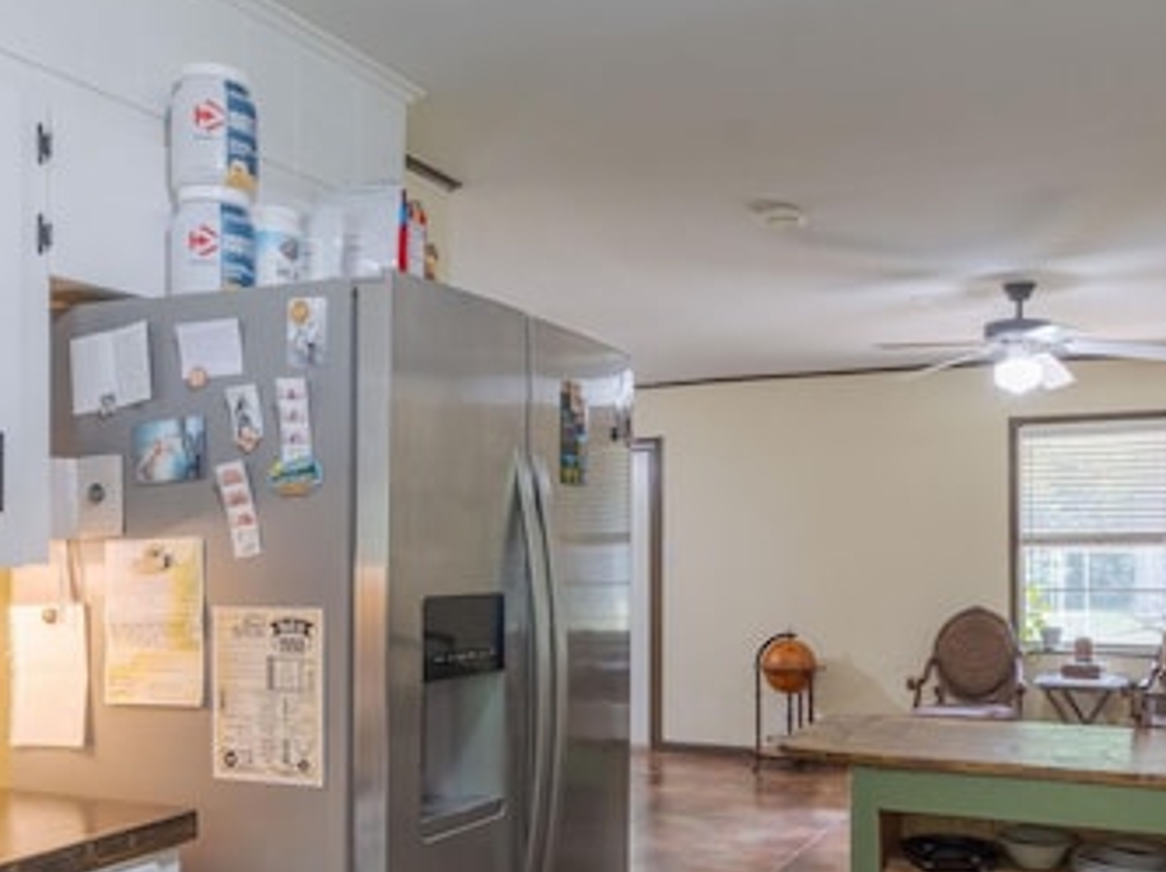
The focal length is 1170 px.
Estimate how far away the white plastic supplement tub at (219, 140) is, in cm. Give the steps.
Opposite edges: (213, 64), (214, 188)
True span ≈ 22.5 cm
Apparent span = √((214 − 213)² + (188 − 64)²) = 124 px
Depth = focal length × true span / apparent span = 1170 × 22.5 / 124 = 212.3 cm
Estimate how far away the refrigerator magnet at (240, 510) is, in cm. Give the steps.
Opposite edges: (227, 461), (251, 558)
True span ≈ 16.0 cm
Apparent span = √((251 − 227)² + (558 − 461)²) = 100 px
Depth = focal length × true span / apparent span = 1170 × 16.0 / 100 = 187.2 cm
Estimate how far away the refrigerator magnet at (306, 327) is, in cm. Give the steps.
Opposite edges: (305, 296), (305, 368)
True span ≈ 11.2 cm
Apparent span = 368 − 296 = 72 px
Depth = focal length × true span / apparent span = 1170 × 11.2 / 72 = 182.0 cm
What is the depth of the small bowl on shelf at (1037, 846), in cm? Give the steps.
Opposite edges: (998, 840), (1073, 848)
True span ≈ 21.1 cm
Apparent span = √((1073 − 998)² + (848 − 840)²) = 75 px
Depth = focal length × true span / apparent span = 1170 × 21.1 / 75 = 329.2 cm
